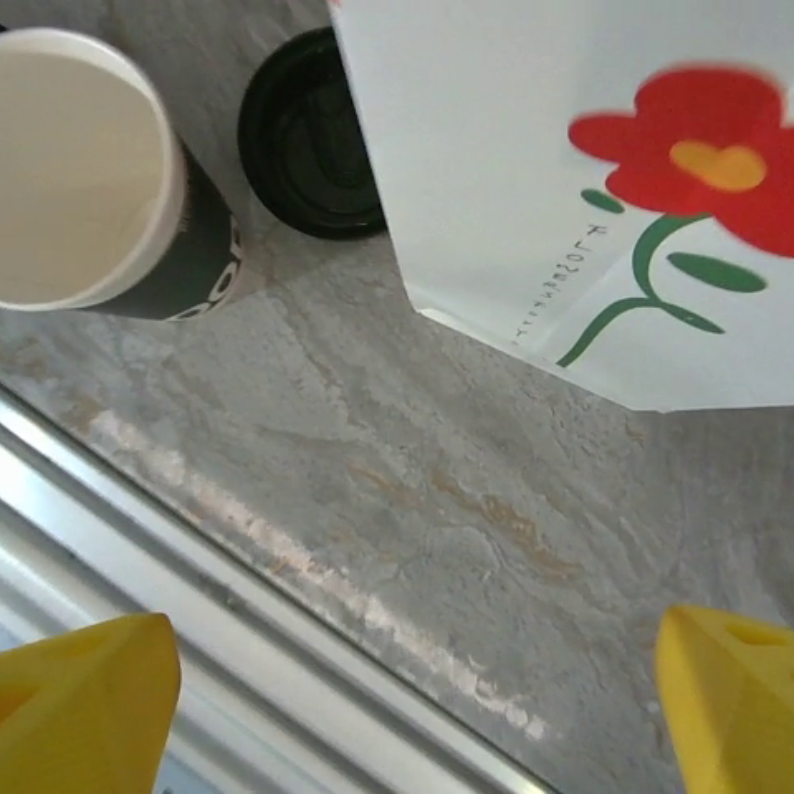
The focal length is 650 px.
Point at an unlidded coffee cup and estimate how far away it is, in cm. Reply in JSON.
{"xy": [37, 166], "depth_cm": 24.5}
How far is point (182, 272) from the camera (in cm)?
23.2
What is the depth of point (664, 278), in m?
0.13
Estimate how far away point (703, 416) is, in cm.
28.4
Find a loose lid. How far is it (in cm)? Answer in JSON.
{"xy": [306, 134], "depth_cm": 29.8}
